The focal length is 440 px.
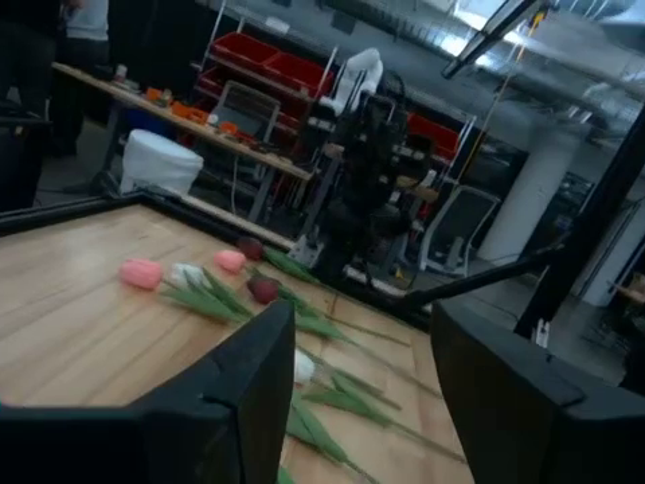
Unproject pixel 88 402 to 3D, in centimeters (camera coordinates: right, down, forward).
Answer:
(-17.7, 12.1, 32.7)

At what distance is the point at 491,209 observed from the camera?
326.0 cm

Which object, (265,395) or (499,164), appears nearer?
(265,395)

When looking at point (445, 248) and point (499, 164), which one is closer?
point (445, 248)

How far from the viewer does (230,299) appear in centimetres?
54.8

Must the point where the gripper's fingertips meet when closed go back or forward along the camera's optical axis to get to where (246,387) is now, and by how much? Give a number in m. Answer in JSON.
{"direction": "back", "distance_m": 0.046}

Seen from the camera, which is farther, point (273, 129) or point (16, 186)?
point (273, 129)

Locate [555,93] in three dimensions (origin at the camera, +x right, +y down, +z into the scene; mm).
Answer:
(2458, -1564, 4544)

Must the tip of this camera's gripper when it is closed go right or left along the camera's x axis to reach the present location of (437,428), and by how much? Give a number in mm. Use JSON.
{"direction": "right", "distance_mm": 121}

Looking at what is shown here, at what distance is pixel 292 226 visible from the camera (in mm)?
3577

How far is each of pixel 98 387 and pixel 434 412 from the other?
37.6 cm

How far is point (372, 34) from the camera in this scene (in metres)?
4.79

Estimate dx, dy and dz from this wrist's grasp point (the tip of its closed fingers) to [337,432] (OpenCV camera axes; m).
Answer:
(0.004, 0.163, 0.307)

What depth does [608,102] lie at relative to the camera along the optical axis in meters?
4.44

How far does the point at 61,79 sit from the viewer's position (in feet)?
9.77

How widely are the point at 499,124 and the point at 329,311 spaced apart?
4708 mm

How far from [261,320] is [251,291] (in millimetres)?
539

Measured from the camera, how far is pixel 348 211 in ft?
2.42

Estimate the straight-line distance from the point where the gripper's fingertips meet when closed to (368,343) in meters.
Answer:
0.54

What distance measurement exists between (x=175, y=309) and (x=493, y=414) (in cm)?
47.5

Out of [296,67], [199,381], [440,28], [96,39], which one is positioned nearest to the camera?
[199,381]

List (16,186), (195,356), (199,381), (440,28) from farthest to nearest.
(440,28)
(16,186)
(195,356)
(199,381)

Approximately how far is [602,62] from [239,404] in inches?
193.52

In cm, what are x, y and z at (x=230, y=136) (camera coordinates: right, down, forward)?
(-59.9, -68.6, 284.7)

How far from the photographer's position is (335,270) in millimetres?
776

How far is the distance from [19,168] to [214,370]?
8.607 ft

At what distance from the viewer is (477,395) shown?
0.08 metres
